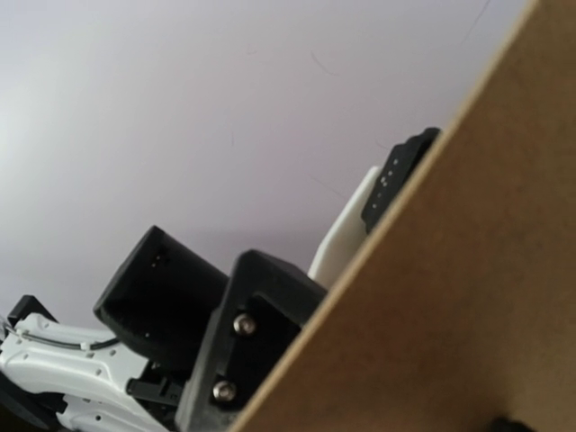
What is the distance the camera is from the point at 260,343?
13.9 cm

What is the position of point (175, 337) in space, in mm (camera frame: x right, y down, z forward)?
(-53, 60, 219)

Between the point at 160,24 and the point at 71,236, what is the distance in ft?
1.057

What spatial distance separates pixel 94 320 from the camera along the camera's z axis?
68.7 cm

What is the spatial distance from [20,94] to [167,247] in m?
0.454

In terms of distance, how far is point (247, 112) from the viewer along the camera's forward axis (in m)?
0.532

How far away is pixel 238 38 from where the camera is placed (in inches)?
19.48

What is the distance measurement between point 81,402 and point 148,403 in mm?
181

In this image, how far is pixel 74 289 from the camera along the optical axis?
0.660 metres

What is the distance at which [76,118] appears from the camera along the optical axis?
54.5 centimetres

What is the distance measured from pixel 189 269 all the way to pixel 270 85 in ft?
1.117

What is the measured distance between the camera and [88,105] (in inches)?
21.14

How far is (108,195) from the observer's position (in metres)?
0.588

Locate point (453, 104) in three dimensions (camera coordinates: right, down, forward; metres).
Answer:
(0.197, -0.130, 0.508)

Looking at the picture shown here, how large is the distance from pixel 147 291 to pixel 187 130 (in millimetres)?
362

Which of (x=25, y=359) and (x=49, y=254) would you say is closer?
(x=25, y=359)

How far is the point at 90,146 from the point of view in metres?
0.560

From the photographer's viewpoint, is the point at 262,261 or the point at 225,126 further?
the point at 225,126

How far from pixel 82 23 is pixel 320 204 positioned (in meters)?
0.365

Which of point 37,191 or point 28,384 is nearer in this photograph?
point 28,384

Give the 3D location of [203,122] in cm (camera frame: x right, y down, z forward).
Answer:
(-9.5, -11.2, 54.0)

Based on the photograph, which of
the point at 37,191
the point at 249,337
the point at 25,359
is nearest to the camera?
the point at 249,337

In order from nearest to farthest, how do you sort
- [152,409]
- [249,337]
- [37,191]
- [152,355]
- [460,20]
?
1. [249,337]
2. [152,355]
3. [152,409]
4. [460,20]
5. [37,191]
